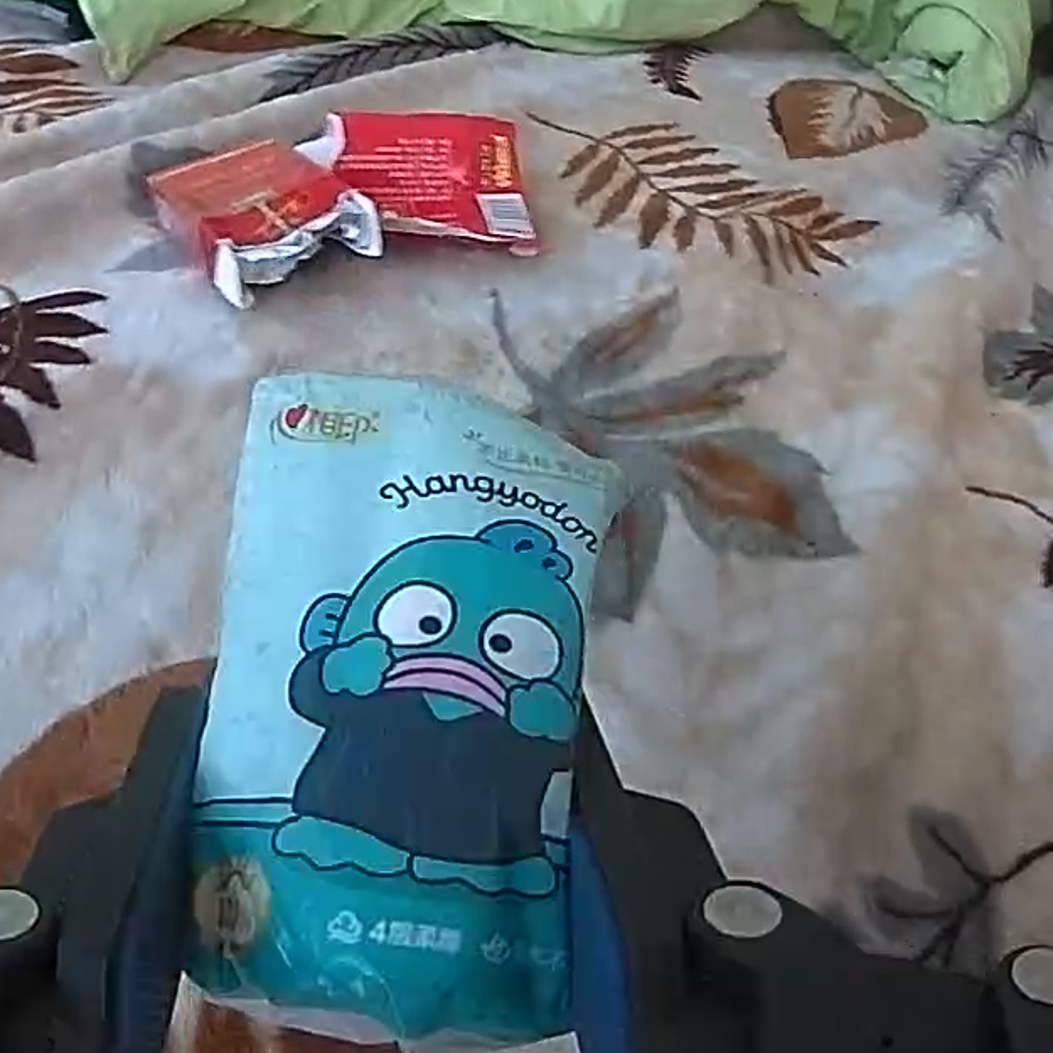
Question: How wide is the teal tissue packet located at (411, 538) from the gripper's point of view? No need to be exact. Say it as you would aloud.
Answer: four centimetres

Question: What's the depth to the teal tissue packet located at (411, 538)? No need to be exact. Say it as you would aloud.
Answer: eleven centimetres

